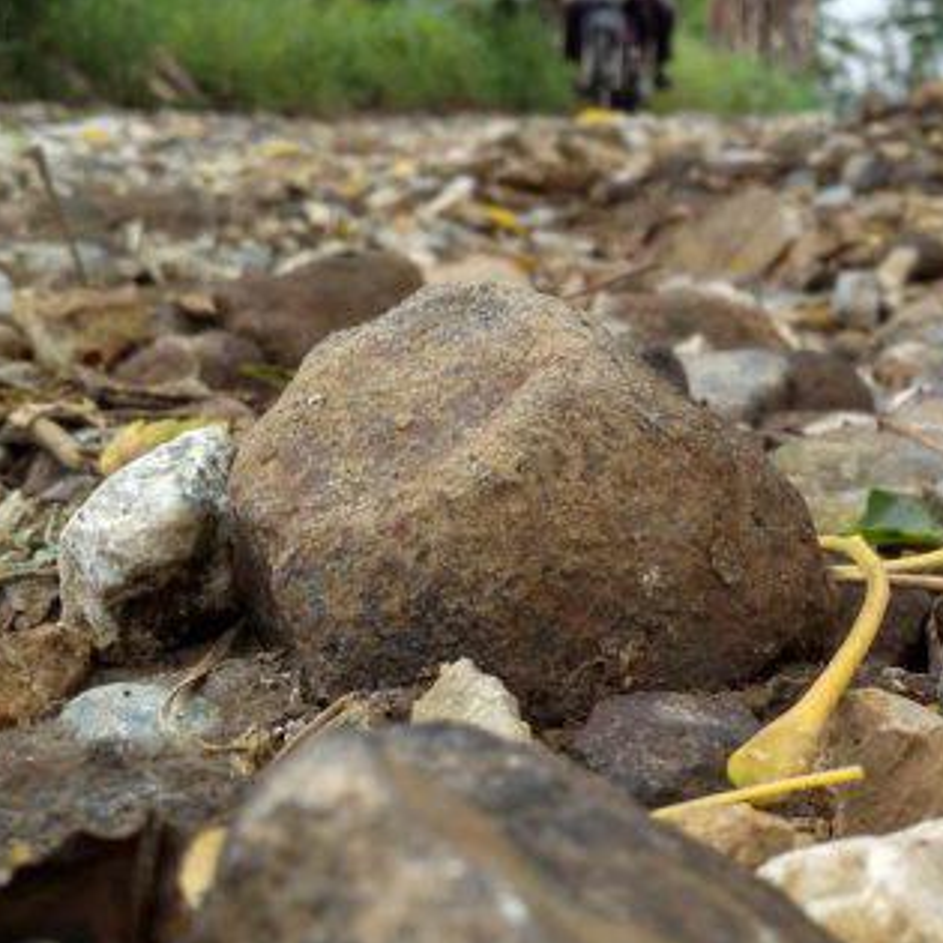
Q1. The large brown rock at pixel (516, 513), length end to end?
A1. 0.101 m.

